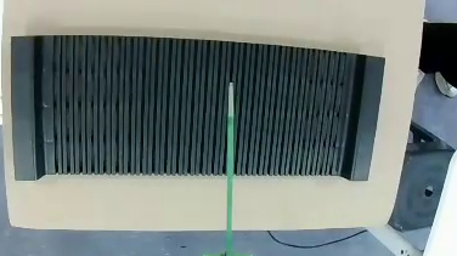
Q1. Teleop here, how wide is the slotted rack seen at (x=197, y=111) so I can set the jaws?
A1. About 17.6 centimetres.

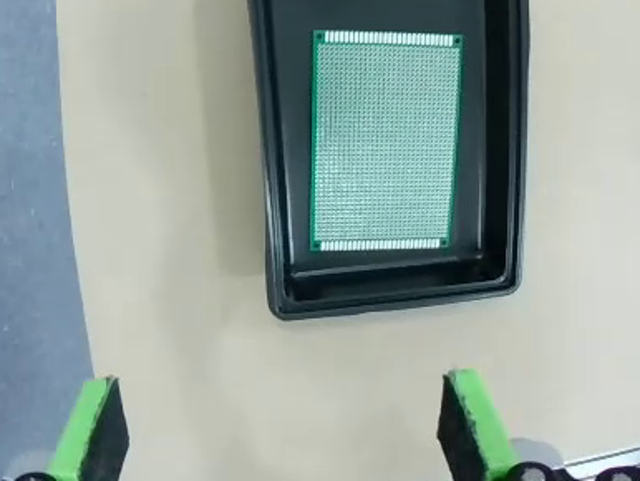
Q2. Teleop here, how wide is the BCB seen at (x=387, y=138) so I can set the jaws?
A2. About 7.9 centimetres.

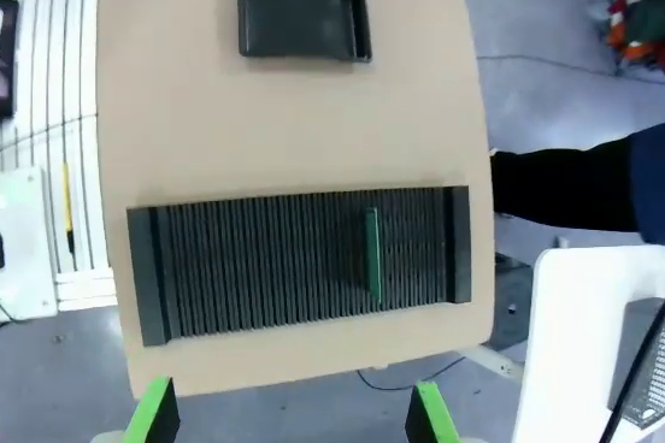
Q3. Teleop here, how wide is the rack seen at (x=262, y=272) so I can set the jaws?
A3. About 17.5 centimetres.

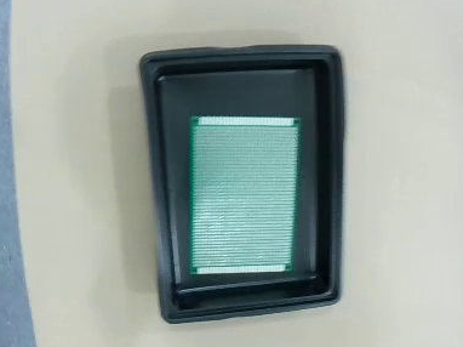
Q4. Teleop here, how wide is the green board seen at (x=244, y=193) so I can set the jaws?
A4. About 8.1 centimetres.

